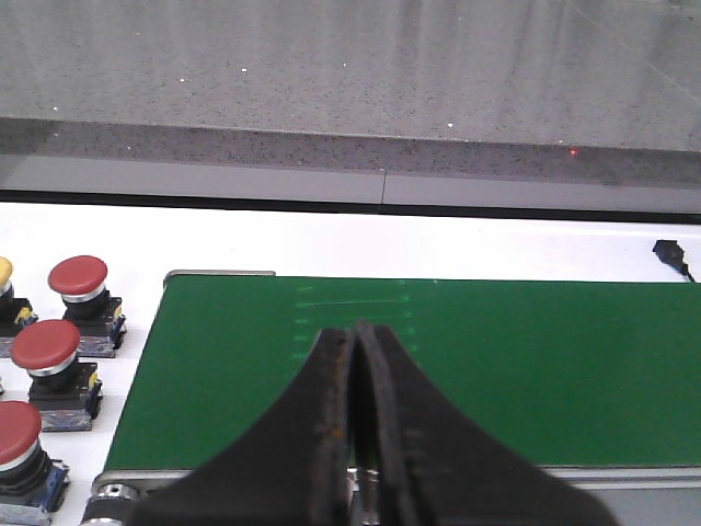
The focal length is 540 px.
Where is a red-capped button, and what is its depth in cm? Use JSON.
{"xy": [20, 419], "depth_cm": 29.0}
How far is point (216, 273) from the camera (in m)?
0.40
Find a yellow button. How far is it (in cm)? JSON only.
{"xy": [6, 267], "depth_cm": 38.3}
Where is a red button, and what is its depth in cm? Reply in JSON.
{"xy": [77, 276], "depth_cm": 37.9}
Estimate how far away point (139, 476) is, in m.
0.27
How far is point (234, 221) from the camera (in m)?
0.56
